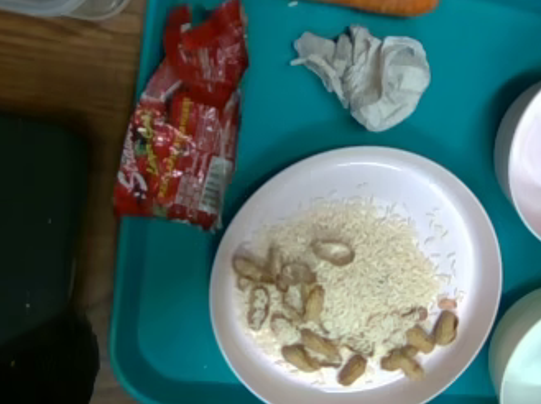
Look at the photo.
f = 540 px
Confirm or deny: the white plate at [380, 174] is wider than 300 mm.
nope

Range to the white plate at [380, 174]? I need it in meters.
Depth: 0.336 m.

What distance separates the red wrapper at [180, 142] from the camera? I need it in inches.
Maybe 11.8 in.

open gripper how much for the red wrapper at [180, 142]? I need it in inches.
Probably around 2.1 in.

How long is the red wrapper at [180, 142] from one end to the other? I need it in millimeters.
It measures roughly 111 mm.

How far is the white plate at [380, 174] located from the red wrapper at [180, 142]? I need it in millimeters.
approx 122 mm

